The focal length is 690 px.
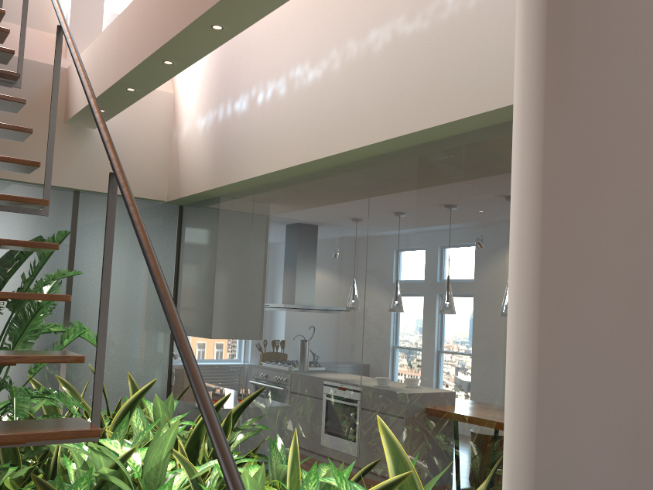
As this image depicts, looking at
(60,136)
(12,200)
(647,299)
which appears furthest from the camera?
(60,136)

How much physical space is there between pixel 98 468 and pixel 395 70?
6.86ft

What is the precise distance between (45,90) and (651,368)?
4518 millimetres

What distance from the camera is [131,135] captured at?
505cm

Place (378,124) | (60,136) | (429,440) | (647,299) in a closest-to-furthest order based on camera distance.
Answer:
1. (647,299)
2. (429,440)
3. (378,124)
4. (60,136)

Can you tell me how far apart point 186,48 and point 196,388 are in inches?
92.7

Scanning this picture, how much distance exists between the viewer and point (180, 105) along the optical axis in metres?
5.12

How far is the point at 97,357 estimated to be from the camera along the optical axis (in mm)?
1817

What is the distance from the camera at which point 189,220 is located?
5152 mm

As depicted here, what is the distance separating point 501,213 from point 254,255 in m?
1.99

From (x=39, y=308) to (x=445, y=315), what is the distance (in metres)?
1.92

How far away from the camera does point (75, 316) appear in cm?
485

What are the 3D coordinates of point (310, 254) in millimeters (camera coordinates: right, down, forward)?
(-85, 51, 3720)

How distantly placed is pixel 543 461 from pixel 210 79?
13.1ft

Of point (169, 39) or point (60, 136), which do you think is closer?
point (169, 39)

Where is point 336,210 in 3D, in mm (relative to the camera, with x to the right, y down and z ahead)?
(51, -176, 3554)

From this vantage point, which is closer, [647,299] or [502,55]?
[647,299]

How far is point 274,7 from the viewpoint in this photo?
278 cm

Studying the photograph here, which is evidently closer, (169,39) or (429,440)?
(429,440)

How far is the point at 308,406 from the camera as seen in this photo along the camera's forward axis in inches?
142

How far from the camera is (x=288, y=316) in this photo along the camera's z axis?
385 cm

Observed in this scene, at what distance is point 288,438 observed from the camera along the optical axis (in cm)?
373

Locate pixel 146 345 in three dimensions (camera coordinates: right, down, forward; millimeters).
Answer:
(-1329, 745, 5114)
